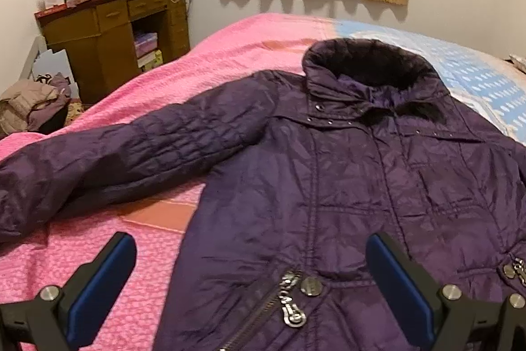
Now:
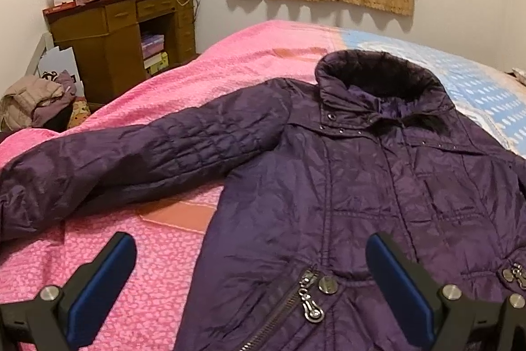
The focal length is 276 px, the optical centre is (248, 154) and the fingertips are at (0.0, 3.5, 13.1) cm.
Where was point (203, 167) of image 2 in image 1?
[183, 165]
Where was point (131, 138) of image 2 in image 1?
[111, 138]
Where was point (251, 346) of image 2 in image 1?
out of view
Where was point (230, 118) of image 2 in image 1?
[213, 113]
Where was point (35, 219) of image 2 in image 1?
[19, 223]
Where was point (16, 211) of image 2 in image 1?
[1, 216]
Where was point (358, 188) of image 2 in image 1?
[346, 182]
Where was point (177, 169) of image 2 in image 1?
[156, 168]
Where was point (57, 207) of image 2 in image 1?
[39, 210]
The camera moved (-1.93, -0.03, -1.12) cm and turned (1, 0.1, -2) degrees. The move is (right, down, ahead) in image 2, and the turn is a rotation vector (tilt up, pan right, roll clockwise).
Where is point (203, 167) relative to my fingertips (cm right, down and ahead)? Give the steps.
Match in image 1: (183, 165)
Lens distortion: small
Without the rotation = (183, 165) rotated by (-1, -0.1, 2) degrees = (182, 168)
Shift in x = 182 - 203 = -21 px
Pixels from centre = 182 - 248 = -66 px
Depth = (focal length * move right - pixels from centre * move ahead) / shift = (276 * (-1.93) - (-66) * (-1.12)) / (-21) = (-532.68 - 73.92) / (-21) = -606.6 / (-21) = 28.9 cm
Right of the camera = (x - centre x) * depth / focal length = (203 - 248) * 28.9 / 276 = -4.7 cm
Down from the camera = (y - centre y) * depth / focal length = (167 - 154) * 28.9 / 276 = 1.4 cm
From the fingertips = (right, down, depth) - fingertips = (-4.7, 1.4, 28.9) - (0.0, 3.5, 13.1) = (-4.7, -2.1, 15.8) cm
Between the fingers? no
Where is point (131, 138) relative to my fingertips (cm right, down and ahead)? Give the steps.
Match in image 1: (111, 138)
Lens distortion: too large to triangulate
Depth by eye ~ 27.2 cm
Right of the camera ~ -12.4 cm
Down from the camera ~ -1.7 cm
From the fingertips = (right, down, depth) - fingertips = (-12.4, -1.7, 27.2) - (0.0, 3.5, 13.1) = (-12.4, -5.2, 14.1) cm
Between the fingers? no
